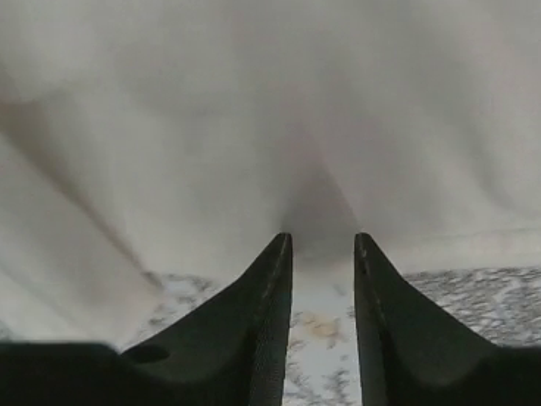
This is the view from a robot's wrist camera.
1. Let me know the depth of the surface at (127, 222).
The depth is 17.0 centimetres.
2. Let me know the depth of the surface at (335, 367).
The depth is 20.9 centimetres.
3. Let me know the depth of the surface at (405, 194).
The depth is 14.6 centimetres.
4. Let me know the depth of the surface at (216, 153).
The depth is 14.6 centimetres.
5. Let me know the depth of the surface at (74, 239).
The depth is 16.9 centimetres.
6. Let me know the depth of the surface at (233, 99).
The depth is 13.4 centimetres.
